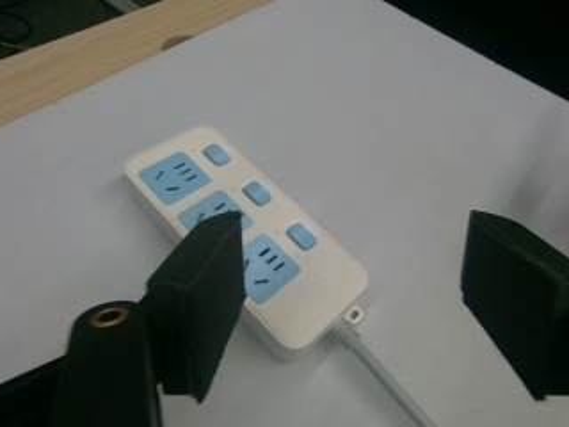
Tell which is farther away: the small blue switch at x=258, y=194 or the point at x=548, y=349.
I think the small blue switch at x=258, y=194.
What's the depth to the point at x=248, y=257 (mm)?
It's about 231 mm away.
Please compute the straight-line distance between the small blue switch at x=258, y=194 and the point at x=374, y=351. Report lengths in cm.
That's roughly 12.3 cm.
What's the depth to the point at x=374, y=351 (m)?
Maybe 0.237 m.
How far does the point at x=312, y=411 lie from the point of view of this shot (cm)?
Estimated at 21.4 cm.
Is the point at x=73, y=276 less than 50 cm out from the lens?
Yep
